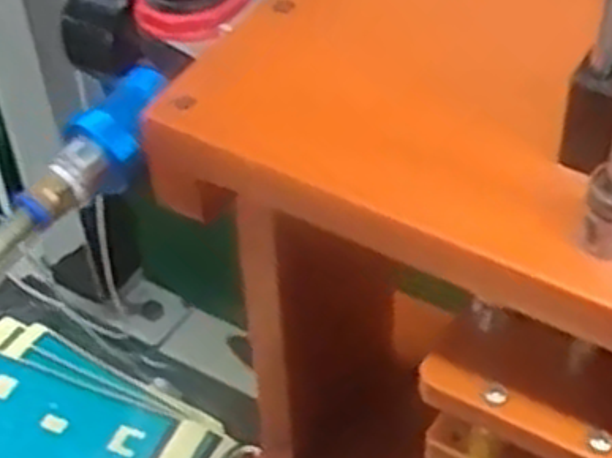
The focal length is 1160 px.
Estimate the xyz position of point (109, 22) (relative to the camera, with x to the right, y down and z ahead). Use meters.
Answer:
(-0.068, -0.071, 0.407)

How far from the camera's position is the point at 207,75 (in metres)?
0.331

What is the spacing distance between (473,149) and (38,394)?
391 millimetres

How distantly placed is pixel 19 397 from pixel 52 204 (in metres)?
0.300

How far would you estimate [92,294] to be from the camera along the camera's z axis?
2.326ft

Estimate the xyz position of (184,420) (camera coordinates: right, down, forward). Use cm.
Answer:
(-6.5, 10.2, 61.0)

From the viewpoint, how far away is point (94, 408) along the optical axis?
62.0cm

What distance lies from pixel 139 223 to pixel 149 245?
1.6 cm

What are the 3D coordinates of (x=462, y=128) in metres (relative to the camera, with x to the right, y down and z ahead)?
(0.041, -0.026, 0.309)

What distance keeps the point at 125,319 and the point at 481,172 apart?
1.497 ft

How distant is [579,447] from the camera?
298mm

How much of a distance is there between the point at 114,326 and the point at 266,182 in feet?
1.431

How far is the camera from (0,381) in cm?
63.4

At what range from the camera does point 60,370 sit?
25.32 inches

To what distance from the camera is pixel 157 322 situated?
0.728 meters

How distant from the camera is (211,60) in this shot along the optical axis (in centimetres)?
33.4

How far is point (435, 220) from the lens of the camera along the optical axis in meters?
0.286
